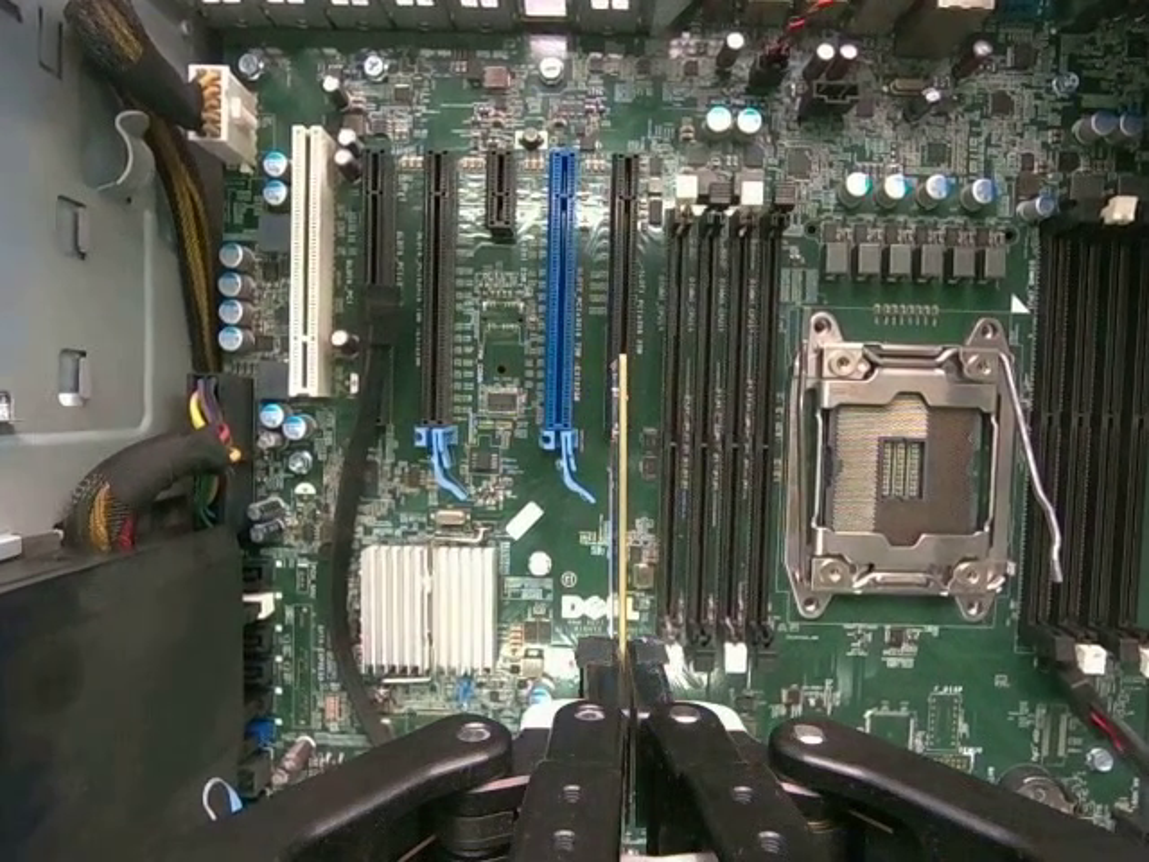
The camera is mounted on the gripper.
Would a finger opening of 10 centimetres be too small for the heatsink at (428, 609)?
no
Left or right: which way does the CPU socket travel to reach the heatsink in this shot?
left
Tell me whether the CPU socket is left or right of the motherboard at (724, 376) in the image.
right
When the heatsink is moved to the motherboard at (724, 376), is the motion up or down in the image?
up
